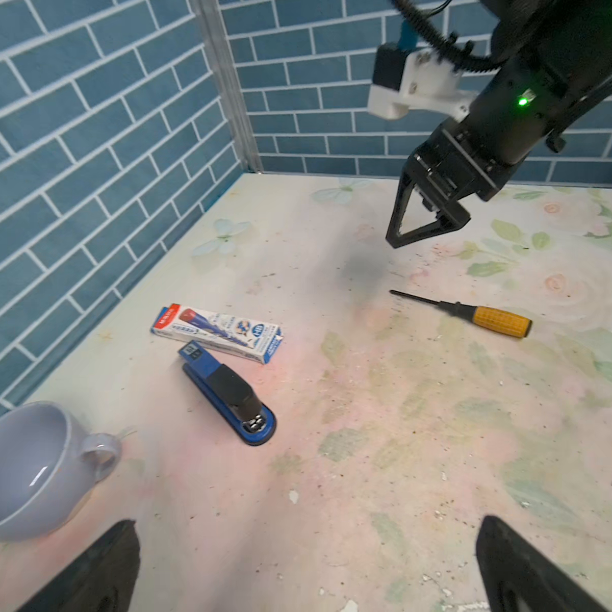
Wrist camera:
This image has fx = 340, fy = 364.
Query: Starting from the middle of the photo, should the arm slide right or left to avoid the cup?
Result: right
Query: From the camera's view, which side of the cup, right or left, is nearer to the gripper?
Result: right
